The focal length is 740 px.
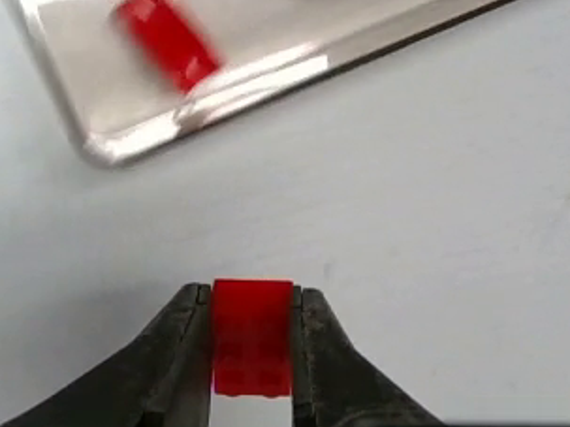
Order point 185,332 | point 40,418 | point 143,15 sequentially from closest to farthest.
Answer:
point 40,418 → point 185,332 → point 143,15

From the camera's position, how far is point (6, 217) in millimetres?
226

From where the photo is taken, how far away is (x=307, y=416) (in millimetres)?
83

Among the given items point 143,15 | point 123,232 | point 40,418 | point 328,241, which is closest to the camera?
point 40,418

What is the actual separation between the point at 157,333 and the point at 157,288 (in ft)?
0.434

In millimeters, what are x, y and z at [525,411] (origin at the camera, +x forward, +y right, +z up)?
(293, 96, -79)

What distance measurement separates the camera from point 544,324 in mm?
289

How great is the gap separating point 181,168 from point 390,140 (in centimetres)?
7.3

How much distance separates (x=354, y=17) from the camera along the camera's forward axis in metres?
0.245

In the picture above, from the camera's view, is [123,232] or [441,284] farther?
[441,284]

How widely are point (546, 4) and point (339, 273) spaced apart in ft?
0.401

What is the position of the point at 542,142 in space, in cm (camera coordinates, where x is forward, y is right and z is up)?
(27.5, 9.6, 2.6)

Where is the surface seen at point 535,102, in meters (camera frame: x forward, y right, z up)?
(0.271, 0.092, 0.041)

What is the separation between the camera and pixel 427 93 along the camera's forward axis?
0.848 feet

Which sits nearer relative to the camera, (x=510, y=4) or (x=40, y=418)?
(x=40, y=418)

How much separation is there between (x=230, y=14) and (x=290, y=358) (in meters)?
0.156

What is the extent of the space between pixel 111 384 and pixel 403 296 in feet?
0.615

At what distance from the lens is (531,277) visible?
0.929 feet

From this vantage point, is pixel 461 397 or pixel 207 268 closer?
pixel 207 268

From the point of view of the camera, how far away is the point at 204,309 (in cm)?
12.9

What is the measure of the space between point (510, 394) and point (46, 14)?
0.218m

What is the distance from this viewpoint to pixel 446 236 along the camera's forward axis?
27.0 centimetres

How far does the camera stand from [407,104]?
0.257m
